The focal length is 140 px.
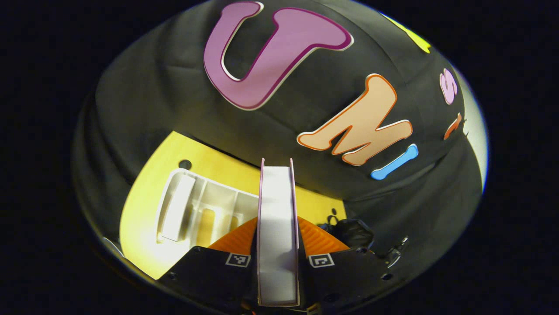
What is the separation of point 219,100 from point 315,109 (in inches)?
10.39

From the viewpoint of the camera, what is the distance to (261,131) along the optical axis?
0.416m

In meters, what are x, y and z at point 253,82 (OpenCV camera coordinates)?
(-0.050, -0.166, 0.224)

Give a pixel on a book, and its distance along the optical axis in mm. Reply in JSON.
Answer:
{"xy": [277, 227], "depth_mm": 100}

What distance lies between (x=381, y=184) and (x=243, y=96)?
0.848m

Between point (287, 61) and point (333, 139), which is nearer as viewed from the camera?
point (287, 61)

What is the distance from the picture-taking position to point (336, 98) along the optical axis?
0.286m

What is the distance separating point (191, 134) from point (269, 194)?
0.535 m

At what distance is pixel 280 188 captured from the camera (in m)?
0.124

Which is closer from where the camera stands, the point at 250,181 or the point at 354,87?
the point at 354,87

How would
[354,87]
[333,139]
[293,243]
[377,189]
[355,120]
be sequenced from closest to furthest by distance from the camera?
[293,243], [354,87], [355,120], [333,139], [377,189]

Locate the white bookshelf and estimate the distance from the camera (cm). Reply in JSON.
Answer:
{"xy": [196, 210], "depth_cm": 37.6}

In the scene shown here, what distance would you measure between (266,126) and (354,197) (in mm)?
790

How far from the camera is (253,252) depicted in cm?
7.2

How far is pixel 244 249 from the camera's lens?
0.075 meters

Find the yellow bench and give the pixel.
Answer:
[143, 192]

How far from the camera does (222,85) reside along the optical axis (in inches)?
10.87

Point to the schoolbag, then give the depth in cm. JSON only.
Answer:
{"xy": [349, 231], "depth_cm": 49.7}

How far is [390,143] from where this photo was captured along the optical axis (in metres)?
0.383

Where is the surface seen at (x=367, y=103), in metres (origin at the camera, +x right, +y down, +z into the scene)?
(0.205, -0.151, 0.256)

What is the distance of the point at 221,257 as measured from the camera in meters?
0.058
